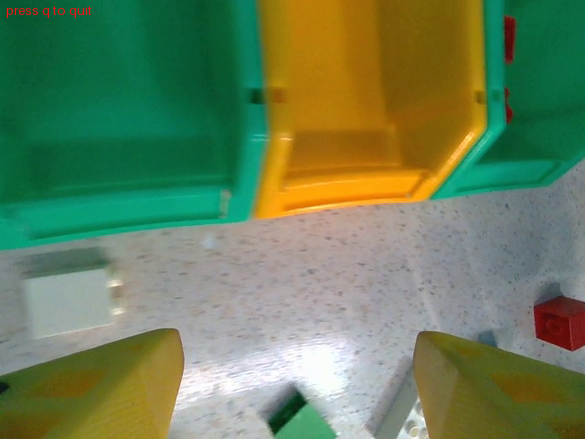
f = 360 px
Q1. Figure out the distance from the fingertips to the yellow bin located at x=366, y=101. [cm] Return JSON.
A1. {"result_cm": 20.0}

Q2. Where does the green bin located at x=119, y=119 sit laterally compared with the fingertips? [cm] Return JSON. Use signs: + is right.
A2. {"right_cm": -10.1}

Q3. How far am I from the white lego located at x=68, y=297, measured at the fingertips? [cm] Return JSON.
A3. {"result_cm": 14.9}

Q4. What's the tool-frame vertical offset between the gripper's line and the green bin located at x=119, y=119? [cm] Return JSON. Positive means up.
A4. {"up_cm": 3.3}

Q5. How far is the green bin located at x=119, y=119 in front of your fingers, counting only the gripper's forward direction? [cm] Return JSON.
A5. {"result_cm": 13.2}

